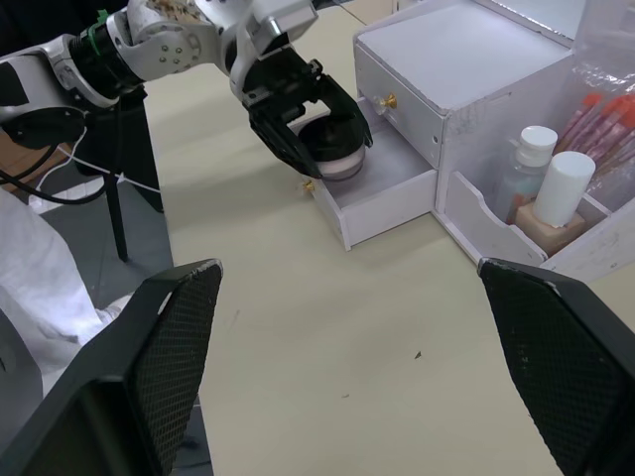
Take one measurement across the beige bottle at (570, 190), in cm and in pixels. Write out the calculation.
Real size ≈ 6.3 cm
Edges: (535, 243), (592, 160)
Size in pixels = √((592 - 535)² + (243 - 160)²) = 101 px
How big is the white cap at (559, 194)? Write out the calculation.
Real size ≈ 4.8 cm
Edges: (546, 223), (579, 153)
Size in pixels = √((579 - 546)² + (223 - 153)²) = 77 px
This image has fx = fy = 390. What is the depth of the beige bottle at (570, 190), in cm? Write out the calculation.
Distance from the camera = focal length × real size / size in pixels = 390 × 6.3 / 101 = 24.3 cm
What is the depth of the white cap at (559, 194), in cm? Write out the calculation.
Distance from the camera = focal length × real size / size in pixels = 390 × 4.8 / 77 = 24.3 cm
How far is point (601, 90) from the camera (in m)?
0.28
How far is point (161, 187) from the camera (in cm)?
44.0
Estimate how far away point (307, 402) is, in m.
0.27
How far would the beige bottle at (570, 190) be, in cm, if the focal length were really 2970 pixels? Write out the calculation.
Distance from the camera = focal length × real size / size in pixels = 2970 × 6.3 / 101 = 185.3 cm
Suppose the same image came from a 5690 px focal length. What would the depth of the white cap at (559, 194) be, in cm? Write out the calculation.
Distance from the camera = focal length × real size / size in pixels = 5690 × 4.8 / 77 = 354.7 cm
